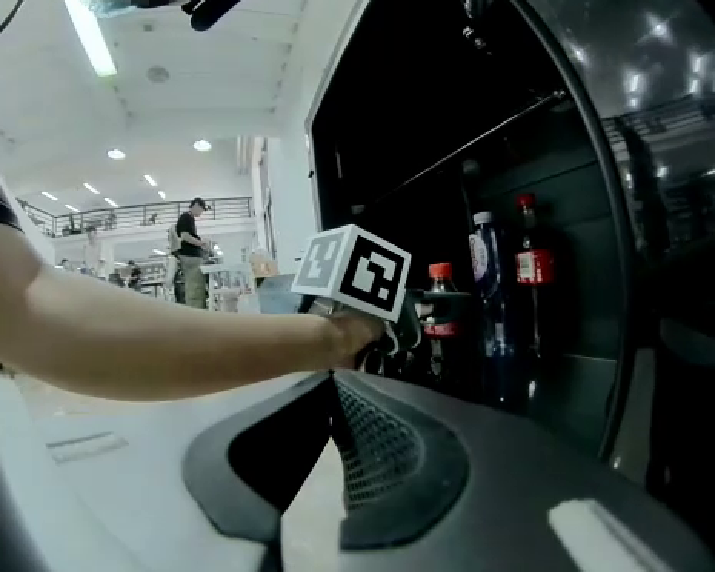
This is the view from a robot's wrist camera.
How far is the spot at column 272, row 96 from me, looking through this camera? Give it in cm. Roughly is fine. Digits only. 201
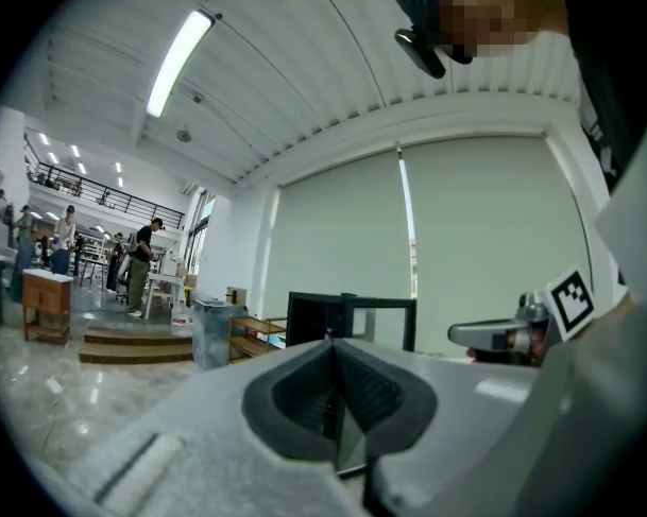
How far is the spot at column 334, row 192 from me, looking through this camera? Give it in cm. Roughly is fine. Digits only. 172
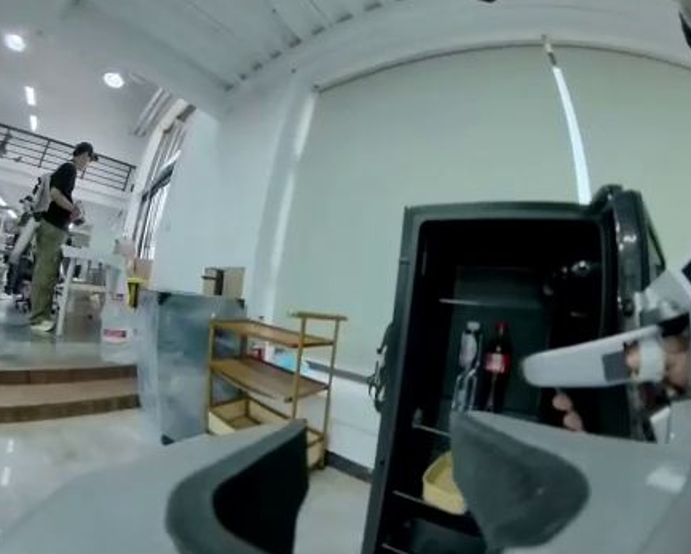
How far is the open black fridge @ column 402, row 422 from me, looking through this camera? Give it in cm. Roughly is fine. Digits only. 41
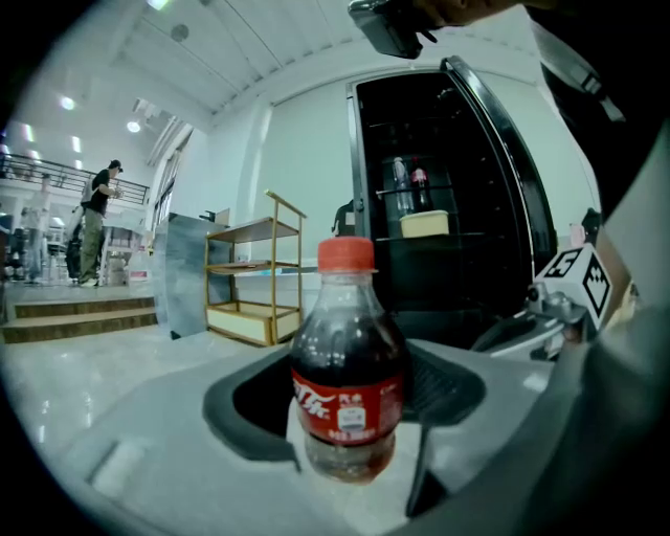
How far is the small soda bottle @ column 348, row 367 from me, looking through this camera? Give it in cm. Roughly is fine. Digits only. 6
